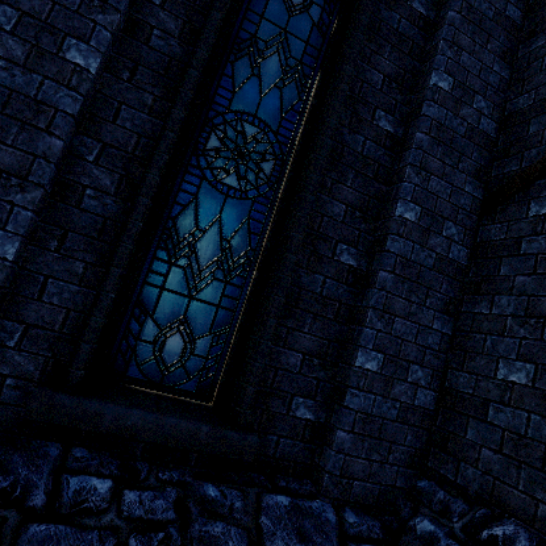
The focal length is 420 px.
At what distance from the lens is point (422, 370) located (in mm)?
4032

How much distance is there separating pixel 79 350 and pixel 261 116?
2700 mm

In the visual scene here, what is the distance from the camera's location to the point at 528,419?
330 centimetres

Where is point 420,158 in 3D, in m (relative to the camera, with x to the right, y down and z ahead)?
(1.49, -1.16, 4.12)

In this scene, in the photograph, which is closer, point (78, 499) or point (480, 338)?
point (78, 499)

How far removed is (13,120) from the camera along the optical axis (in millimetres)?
2965

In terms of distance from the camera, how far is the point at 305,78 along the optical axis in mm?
4369

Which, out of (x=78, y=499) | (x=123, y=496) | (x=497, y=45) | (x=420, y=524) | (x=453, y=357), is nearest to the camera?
(x=78, y=499)

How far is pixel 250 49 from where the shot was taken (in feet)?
13.7

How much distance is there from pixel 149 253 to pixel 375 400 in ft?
7.99

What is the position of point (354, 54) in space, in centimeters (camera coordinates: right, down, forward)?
(83, -219, 410)

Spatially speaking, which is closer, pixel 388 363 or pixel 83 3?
pixel 83 3

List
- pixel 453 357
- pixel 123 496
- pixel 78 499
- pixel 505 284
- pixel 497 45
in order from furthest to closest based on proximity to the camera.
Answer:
pixel 497 45
pixel 453 357
pixel 505 284
pixel 123 496
pixel 78 499

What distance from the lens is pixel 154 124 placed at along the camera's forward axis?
3.56m

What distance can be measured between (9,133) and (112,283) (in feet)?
4.07

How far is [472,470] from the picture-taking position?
11.9ft

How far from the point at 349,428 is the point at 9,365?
273cm

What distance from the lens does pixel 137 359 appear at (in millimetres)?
3734

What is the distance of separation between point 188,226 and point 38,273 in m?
1.26

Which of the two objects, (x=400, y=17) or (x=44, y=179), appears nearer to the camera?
(x=44, y=179)

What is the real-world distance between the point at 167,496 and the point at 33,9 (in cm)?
369

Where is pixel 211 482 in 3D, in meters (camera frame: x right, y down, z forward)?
(-0.50, 1.72, 3.57)

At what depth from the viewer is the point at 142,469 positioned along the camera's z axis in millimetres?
3388
